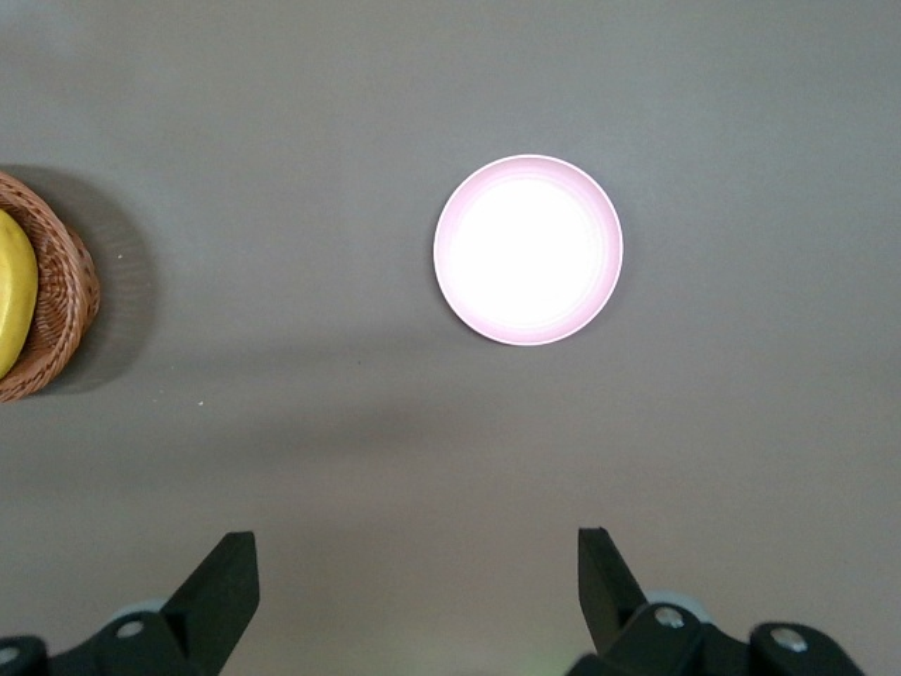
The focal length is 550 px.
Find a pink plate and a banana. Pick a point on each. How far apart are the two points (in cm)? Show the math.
Pink plate: pixel (530, 235), depth ~ 57.5 cm
Banana: pixel (17, 254), depth ~ 54.9 cm
Gap across the image ~ 52.5 cm
Depth gap = 57.5 - 54.9 = 2.6 cm
Distance = sqrt(gap across the image**2 + depth gap**2) = sqrt(52.5**2 + 2.6**2) = 52.6 cm
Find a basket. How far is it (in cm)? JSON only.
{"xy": [66, 306], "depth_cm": 58.4}
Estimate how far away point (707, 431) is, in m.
0.615
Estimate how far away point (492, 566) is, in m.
0.647
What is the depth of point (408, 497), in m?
0.635
